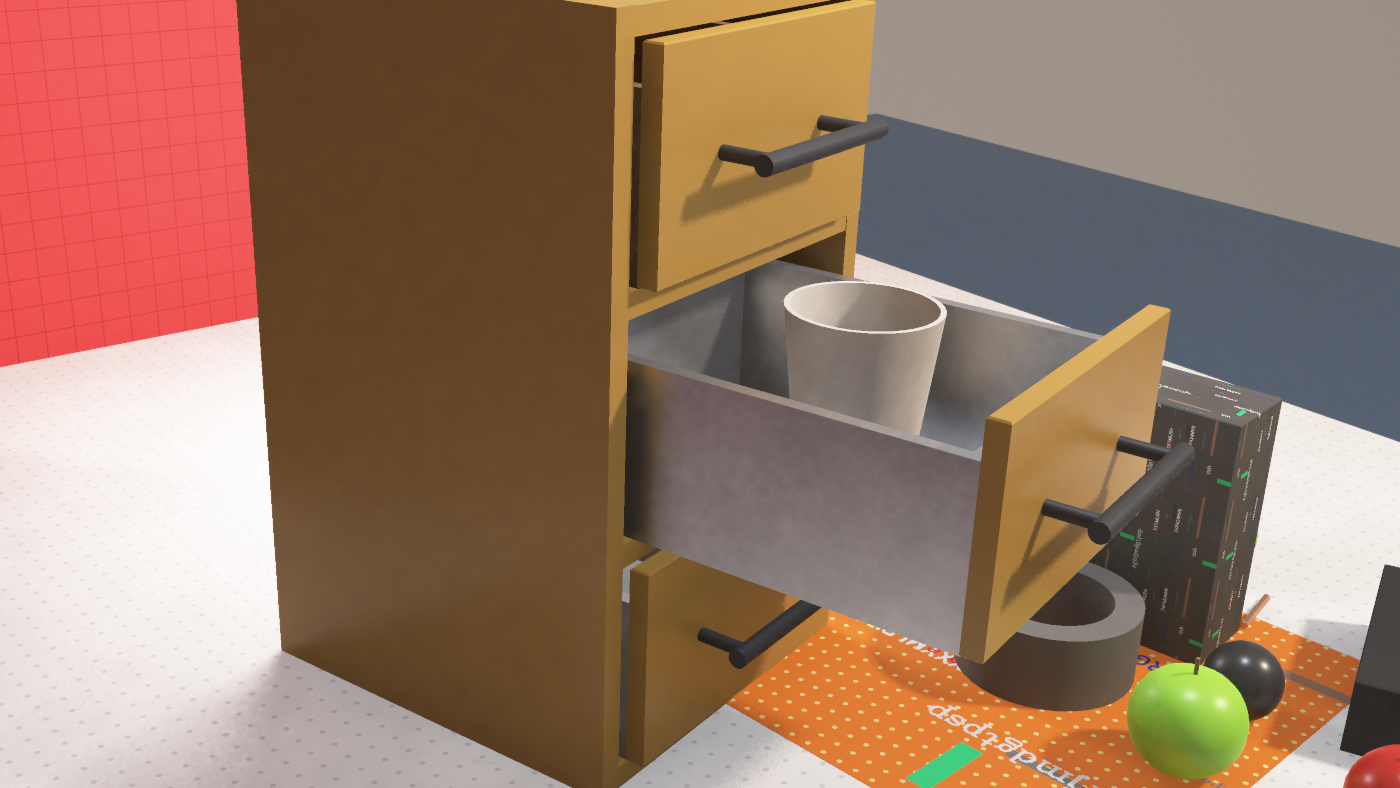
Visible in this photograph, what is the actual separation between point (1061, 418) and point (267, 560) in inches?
23.52

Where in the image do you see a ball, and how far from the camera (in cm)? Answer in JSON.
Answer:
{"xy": [1250, 674], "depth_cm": 91.8}

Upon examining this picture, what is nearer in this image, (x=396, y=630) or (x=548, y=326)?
(x=548, y=326)

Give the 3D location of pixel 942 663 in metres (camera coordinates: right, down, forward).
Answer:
(0.152, 0.168, 0.991)

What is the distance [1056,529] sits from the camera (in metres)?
0.746

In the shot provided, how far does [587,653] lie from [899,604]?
181 mm

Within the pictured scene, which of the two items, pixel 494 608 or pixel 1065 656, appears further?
pixel 1065 656

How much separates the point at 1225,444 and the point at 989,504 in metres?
0.326

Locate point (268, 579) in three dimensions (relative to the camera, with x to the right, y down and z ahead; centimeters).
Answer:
(-28.8, 12.4, 105.8)

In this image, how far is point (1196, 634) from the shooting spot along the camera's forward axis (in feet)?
3.252

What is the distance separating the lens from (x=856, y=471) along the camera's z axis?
0.717 m

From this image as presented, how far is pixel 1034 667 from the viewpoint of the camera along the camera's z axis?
36.92 inches

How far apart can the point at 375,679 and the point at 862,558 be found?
0.345m

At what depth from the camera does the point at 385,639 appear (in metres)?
0.913

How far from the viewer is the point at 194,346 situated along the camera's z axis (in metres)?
1.457

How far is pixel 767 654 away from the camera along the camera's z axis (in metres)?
0.942

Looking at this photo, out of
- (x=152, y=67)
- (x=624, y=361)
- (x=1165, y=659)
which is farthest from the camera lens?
(x=152, y=67)

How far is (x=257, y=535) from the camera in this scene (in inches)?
43.93
